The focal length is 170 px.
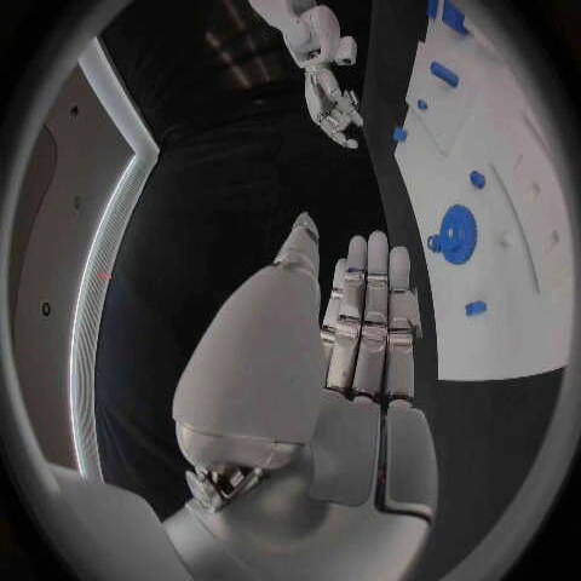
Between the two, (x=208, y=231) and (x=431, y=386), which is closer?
(x=431, y=386)

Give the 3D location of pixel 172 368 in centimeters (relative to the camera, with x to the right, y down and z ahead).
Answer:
(-50.5, 26.4, 54.3)

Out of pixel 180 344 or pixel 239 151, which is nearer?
pixel 180 344

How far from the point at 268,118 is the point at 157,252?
1058mm

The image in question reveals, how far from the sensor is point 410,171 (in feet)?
0.801

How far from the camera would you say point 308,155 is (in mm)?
819

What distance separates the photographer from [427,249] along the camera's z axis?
0.218m

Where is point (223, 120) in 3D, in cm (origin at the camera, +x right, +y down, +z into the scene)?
(-57.7, -110.9, 99.9)

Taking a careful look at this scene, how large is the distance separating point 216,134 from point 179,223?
0.701 m

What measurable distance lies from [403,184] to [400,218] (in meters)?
0.064

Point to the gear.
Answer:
(455,234)

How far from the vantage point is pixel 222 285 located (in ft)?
2.193

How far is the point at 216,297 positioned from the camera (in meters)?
0.653

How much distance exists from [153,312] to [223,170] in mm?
765

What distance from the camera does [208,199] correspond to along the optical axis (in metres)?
0.809

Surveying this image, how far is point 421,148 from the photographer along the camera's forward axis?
195mm

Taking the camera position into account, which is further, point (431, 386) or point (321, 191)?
point (321, 191)

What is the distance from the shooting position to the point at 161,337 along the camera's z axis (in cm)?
58.1
